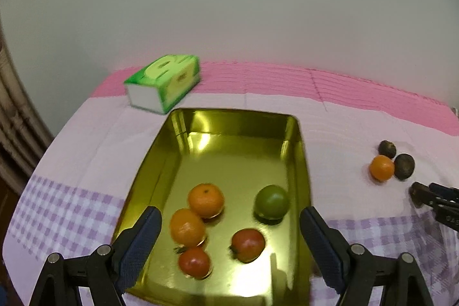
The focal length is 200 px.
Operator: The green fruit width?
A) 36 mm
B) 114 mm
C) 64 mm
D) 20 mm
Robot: A)
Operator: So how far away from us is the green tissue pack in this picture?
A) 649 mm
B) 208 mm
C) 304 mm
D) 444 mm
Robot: C)
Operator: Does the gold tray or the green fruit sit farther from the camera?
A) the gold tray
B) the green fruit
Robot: A)
